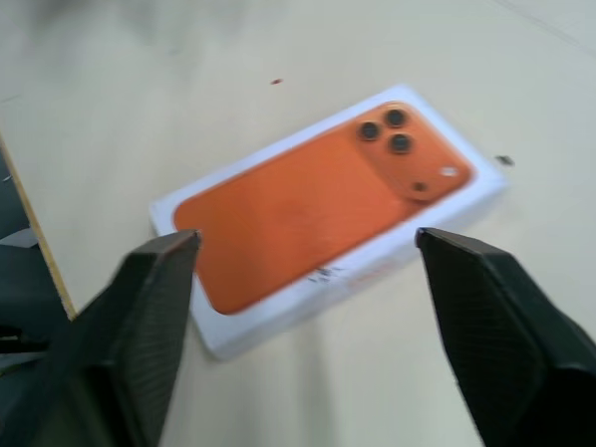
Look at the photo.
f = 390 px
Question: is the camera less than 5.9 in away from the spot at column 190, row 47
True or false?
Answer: False

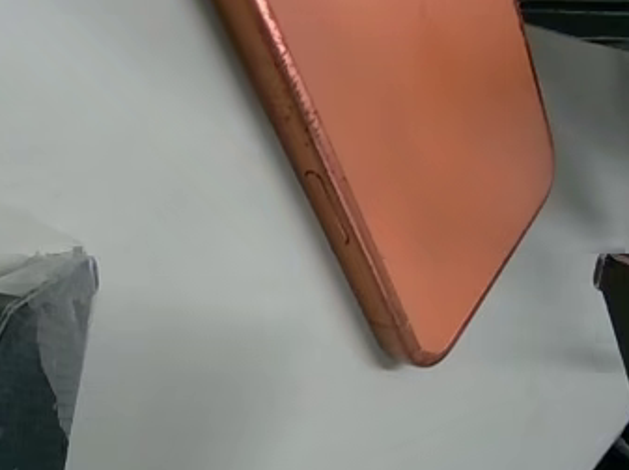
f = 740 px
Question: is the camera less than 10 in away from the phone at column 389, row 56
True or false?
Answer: True

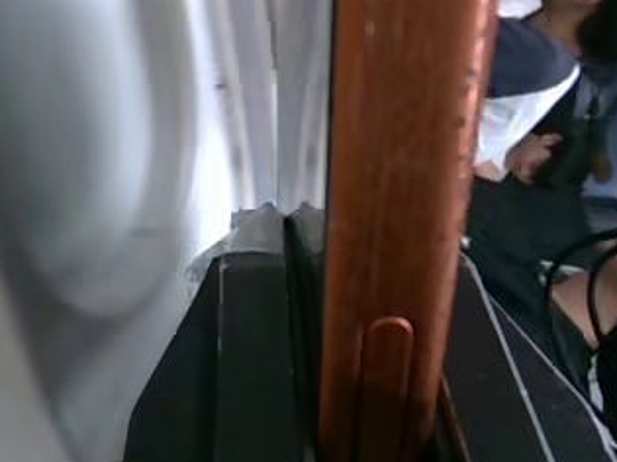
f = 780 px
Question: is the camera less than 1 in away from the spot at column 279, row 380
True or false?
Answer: False

